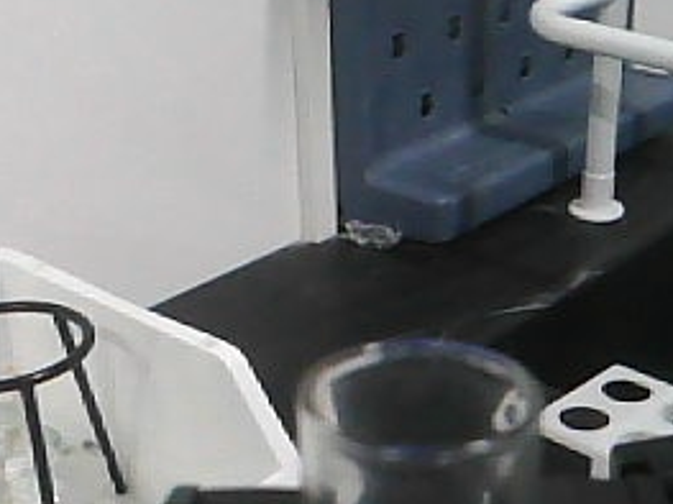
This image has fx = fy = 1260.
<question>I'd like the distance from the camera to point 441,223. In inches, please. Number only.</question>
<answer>36.8</answer>
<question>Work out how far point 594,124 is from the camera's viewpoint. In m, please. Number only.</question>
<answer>0.985</answer>
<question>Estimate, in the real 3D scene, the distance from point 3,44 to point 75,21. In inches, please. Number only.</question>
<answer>2.0</answer>
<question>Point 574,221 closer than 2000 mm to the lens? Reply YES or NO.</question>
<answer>YES</answer>
